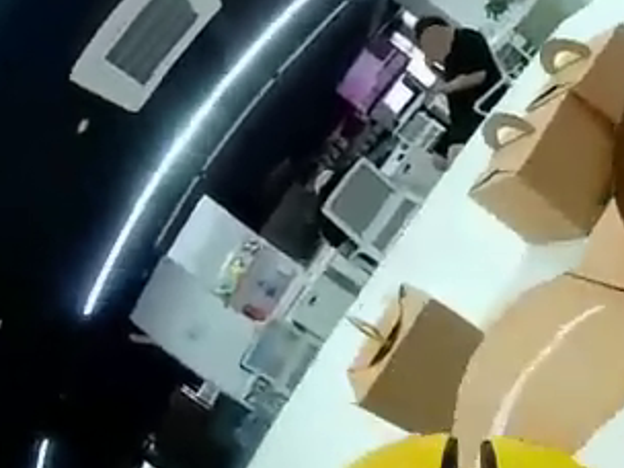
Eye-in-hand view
### Guess how far point (356, 210) is from the lens. Use feet.
8.7

### is the camera less than 0.44 feet away from point (567, 136)
Nope

### I'd like the distance from the camera to point (128, 31). Use feet.
6.7

### Could you estimate how far point (366, 15) is from the camera, in feet?
17.8

### Which one's nearer, point (444, 1) or point (91, 261)?
point (91, 261)

### Depth of point (214, 460) from the viewer, in feet?
15.1

